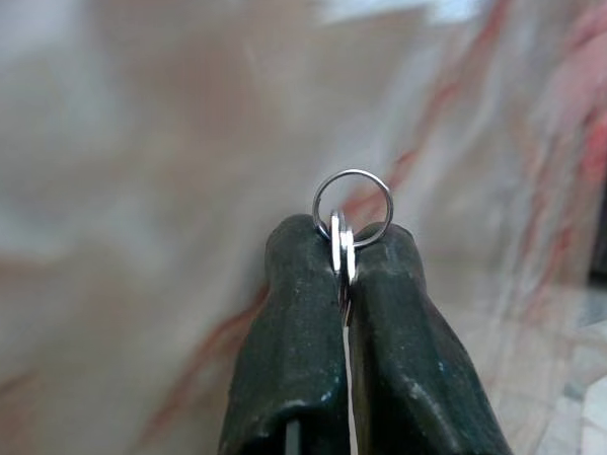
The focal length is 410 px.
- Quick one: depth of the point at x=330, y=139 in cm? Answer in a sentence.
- The point at x=330, y=139 has a depth from the camera of 13.0 cm.
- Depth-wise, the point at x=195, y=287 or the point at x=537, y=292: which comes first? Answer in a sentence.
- Of the point at x=195, y=287 and the point at x=537, y=292, the lower depth value goes to the point at x=195, y=287.
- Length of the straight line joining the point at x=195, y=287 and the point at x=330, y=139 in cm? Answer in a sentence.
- The segment joining the point at x=195, y=287 and the point at x=330, y=139 has a length of 6.1 cm.
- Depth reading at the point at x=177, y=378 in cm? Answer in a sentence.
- Relative to the camera, the point at x=177, y=378 sits at a depth of 10.7 cm.
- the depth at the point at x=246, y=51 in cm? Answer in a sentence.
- Relative to the camera, the point at x=246, y=51 sits at a depth of 10.1 cm.
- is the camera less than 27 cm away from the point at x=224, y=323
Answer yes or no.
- Yes
